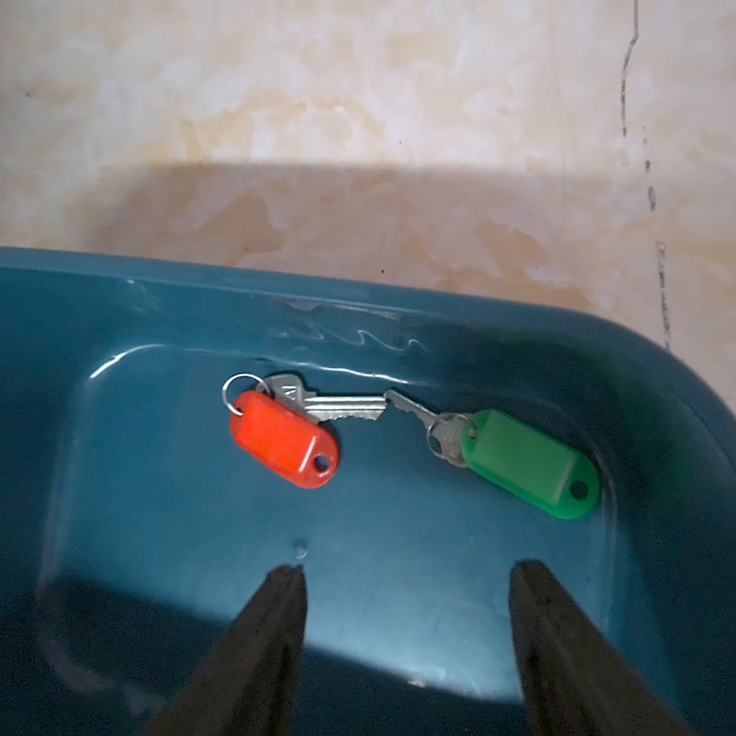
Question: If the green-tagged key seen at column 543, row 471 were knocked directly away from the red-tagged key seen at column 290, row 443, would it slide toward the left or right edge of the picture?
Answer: right

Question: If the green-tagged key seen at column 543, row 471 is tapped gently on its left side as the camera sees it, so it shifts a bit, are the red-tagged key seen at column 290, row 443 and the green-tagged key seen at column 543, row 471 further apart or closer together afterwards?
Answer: further apart

